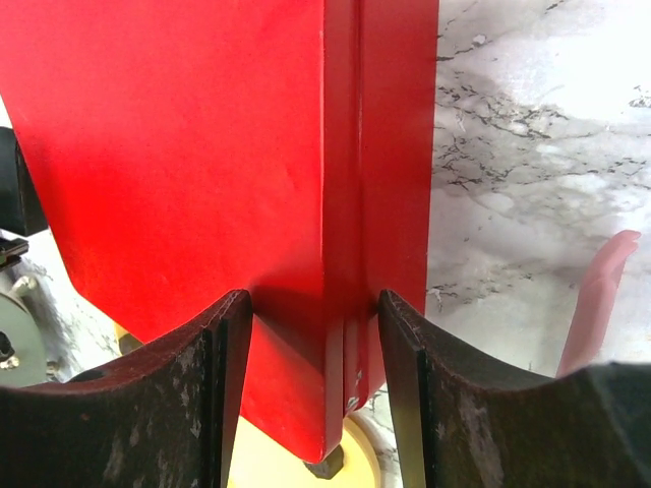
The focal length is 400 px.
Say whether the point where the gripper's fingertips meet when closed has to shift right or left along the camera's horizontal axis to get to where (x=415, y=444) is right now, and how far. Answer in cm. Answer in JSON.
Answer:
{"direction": "right", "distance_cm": 2.4}

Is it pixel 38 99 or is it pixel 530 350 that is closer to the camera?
pixel 530 350

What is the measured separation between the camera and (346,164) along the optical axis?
115 millimetres

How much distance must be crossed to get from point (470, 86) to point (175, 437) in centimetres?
15.1

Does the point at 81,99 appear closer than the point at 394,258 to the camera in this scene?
No

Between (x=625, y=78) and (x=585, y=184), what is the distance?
0.113 feet

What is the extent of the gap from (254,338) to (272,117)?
0.270 ft

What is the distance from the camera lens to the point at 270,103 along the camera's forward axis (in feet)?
0.372

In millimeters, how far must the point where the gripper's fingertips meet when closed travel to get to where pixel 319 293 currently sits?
28

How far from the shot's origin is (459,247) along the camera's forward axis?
174mm

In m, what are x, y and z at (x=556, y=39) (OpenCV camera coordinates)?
(0.077, -0.070, 0.132)

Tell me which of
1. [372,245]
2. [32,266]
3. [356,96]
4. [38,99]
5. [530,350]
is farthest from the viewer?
[32,266]

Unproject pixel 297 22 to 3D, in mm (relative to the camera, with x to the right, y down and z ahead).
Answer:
(-8, -57, 100)

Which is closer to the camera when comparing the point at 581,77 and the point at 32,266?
the point at 581,77

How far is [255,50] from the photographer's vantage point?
11.1cm

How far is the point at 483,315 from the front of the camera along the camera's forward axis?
17.6 cm

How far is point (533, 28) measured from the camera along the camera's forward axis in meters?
0.136

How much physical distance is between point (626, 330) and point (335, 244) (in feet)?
0.374

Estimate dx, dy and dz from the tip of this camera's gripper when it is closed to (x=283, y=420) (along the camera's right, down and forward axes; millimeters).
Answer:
(-12, 48, 6)

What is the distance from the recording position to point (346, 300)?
12.9 centimetres

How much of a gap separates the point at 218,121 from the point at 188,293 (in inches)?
3.18

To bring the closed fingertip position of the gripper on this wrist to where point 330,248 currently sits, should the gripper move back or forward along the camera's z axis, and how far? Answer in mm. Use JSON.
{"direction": "back", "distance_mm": 31}

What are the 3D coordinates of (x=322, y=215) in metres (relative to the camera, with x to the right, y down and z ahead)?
(-0.002, -0.009, 0.113)

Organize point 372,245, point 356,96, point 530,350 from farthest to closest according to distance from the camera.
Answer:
1. point 530,350
2. point 372,245
3. point 356,96

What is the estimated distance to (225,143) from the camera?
0.131m

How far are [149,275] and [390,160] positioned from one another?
132 mm

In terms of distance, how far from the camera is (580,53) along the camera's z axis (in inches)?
5.10
